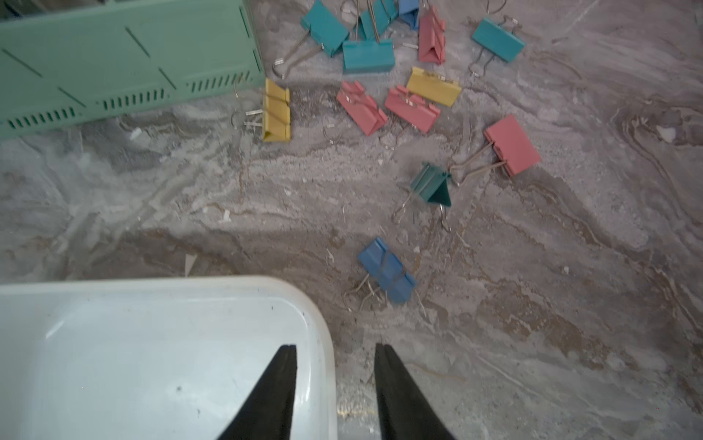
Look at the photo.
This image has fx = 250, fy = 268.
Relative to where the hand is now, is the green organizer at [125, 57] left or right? The green organizer at [125, 57] is positioned to the gripper's left.
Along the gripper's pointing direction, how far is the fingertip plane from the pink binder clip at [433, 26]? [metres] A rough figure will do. Along the tool axis, the pink binder clip at [433, 26] sits beyond the tool tip by 0.25 metres.
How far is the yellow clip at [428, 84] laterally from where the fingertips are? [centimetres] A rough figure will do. The lateral shift required before the jaws line up with the yellow clip at [428, 84] is 9 centimetres to the right.
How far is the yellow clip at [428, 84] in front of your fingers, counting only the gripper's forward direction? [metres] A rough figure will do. The yellow clip at [428, 84] lies ahead of the gripper tips, along the gripper axis, by 0.21 metres.
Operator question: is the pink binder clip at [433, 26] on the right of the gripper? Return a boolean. true
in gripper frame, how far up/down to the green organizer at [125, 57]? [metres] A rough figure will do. In gripper coordinates, the vertical correction needed to align with the green organizer at [125, 57] is 0.11 metres up.
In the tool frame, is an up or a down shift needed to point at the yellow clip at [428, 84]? For pointing at the yellow clip at [428, 84], the required vertical shift in gripper coordinates is up.
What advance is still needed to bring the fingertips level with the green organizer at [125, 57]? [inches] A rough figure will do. Ignoring sideways offset, the green organizer at [125, 57] is ahead of the fingertips along the gripper's axis by 6 inches.
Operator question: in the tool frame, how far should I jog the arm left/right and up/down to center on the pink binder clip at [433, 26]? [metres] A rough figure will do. The sideways and vertical offset from the gripper's axis to the pink binder clip at [433, 26] is 0.10 metres to the right and 0.14 metres up.
